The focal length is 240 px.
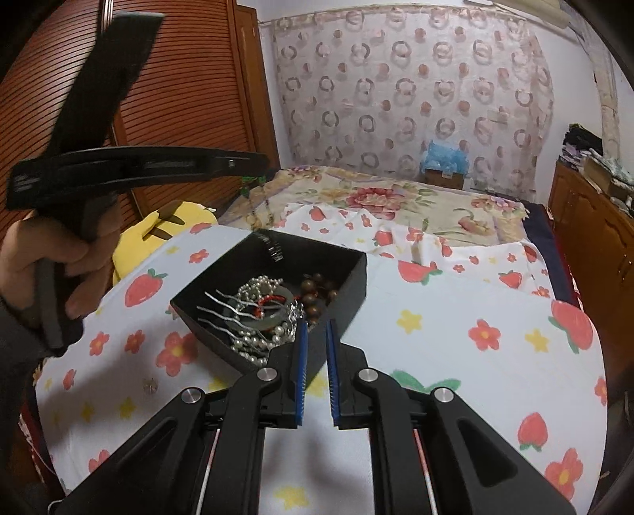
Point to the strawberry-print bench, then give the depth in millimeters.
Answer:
(475, 317), 198 millimeters

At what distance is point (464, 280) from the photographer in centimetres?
23.6

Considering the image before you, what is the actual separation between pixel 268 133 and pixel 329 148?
0.566 metres

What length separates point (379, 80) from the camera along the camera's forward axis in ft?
4.658

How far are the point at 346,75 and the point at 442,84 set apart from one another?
75.6 centimetres

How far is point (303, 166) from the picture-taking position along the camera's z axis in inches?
53.71

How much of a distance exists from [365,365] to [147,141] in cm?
100.9

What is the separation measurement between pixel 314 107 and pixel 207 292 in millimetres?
2097

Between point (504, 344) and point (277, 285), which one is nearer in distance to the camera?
point (504, 344)

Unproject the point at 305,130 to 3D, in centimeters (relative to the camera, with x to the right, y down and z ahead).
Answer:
(-9.3, -123.7, 196.6)

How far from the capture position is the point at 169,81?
2.062ft

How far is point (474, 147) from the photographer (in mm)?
1408

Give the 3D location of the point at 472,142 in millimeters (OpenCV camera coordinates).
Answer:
(1194, -948, 1393)

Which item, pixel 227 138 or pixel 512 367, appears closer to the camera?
pixel 512 367

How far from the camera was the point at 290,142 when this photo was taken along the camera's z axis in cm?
210.0

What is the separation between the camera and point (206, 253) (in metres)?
0.350

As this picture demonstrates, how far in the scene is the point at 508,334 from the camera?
6.80 inches

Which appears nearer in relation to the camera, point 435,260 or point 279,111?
point 435,260
